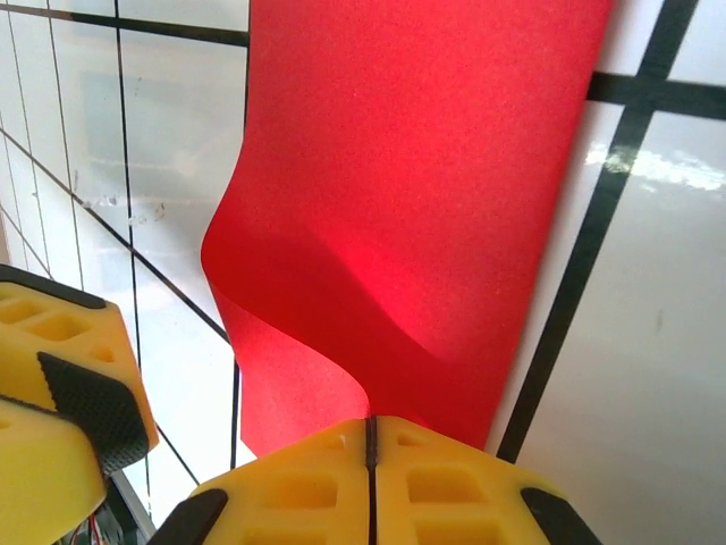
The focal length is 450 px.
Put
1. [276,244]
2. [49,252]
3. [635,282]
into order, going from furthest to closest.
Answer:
[49,252] → [276,244] → [635,282]

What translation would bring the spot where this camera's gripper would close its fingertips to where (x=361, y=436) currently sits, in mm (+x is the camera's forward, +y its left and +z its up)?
(-13, 2, 6)

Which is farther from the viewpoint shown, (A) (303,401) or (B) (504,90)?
(A) (303,401)

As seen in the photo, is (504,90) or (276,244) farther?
(276,244)

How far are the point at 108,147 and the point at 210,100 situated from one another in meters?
0.11

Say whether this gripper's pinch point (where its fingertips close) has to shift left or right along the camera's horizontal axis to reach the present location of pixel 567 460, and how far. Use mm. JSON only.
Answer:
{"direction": "right", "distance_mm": 35}

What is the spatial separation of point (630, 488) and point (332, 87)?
0.321 ft

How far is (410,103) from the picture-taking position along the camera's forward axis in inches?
3.46

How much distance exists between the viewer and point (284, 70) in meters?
0.11

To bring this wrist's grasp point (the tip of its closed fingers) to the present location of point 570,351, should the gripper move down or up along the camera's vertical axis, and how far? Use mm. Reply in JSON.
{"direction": "up", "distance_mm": 22}

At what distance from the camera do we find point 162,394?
9.17 inches

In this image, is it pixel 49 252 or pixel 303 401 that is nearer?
pixel 303 401

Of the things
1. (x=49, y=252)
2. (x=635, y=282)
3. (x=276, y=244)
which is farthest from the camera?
(x=49, y=252)

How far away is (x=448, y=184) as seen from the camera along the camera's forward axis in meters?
0.09

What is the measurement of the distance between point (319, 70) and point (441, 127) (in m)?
0.04

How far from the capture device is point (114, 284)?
0.840 ft

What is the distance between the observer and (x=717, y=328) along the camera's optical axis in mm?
61

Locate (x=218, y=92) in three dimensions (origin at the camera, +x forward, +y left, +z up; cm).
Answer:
(13.8, 4.5, 5.7)

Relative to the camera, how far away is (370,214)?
101mm

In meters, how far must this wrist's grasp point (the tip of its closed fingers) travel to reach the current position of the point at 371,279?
0.04

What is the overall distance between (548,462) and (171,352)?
0.587 ft

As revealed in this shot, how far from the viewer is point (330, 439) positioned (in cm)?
8.0

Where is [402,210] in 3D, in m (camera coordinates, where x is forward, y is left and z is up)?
(0.094, -0.008, 0.014)

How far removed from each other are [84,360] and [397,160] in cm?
7.4

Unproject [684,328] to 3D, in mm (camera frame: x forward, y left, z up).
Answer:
(64, -46, -7)

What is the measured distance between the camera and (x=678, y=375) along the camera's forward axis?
0.215ft
